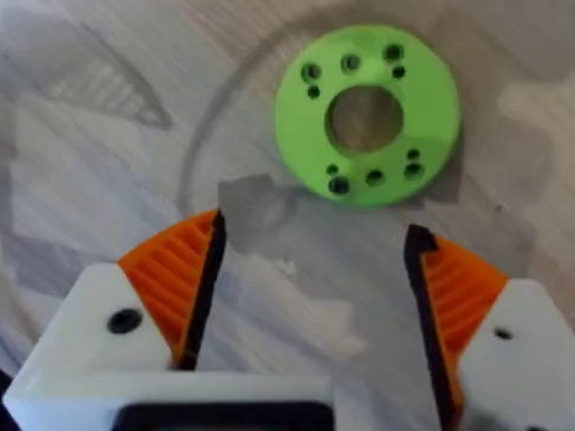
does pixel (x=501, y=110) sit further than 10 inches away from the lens no
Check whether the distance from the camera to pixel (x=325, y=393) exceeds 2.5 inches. yes
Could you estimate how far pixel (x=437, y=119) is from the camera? about 7.8 inches
